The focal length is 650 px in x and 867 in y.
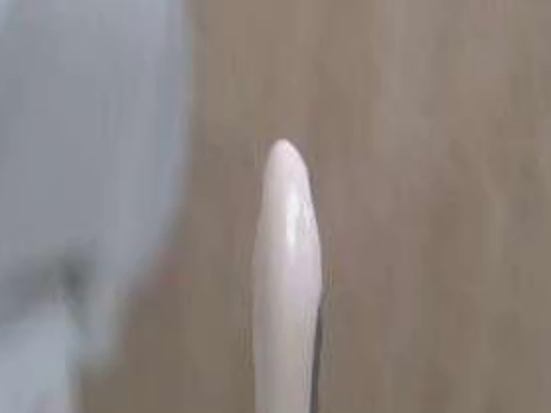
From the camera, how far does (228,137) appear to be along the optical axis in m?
0.554

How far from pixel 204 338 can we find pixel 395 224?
0.186 metres

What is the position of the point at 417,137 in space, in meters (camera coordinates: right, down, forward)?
(0.112, -0.040, 0.516)

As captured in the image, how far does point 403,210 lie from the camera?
52.2cm

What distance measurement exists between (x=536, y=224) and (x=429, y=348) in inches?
4.33

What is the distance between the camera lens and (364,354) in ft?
1.759

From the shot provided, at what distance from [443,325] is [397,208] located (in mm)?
81

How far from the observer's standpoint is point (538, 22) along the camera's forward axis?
1.610 ft

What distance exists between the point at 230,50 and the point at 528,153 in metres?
0.246

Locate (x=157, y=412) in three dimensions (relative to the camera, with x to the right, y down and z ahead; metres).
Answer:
(-0.112, 0.145, 0.585)

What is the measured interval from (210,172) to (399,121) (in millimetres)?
163

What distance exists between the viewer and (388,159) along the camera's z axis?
523mm

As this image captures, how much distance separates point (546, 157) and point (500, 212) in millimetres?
44

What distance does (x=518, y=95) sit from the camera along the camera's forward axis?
0.497m

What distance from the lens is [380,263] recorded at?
0.529 metres

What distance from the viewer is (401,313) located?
1.730 feet

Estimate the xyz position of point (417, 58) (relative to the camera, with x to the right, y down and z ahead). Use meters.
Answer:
(0.110, -0.085, 0.513)

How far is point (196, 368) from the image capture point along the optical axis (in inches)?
22.60
